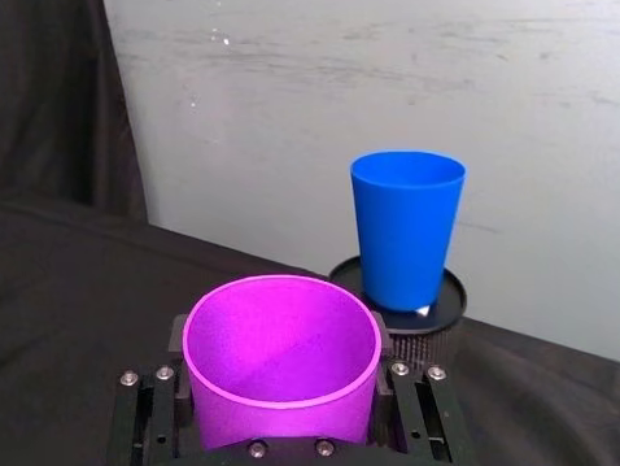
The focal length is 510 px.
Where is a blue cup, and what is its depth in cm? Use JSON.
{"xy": [406, 190], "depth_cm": 26.4}
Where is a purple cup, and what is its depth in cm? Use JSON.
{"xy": [280, 348], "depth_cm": 16.3}
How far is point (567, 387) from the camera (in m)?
0.357
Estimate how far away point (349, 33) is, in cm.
69.7
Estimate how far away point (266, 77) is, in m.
0.802
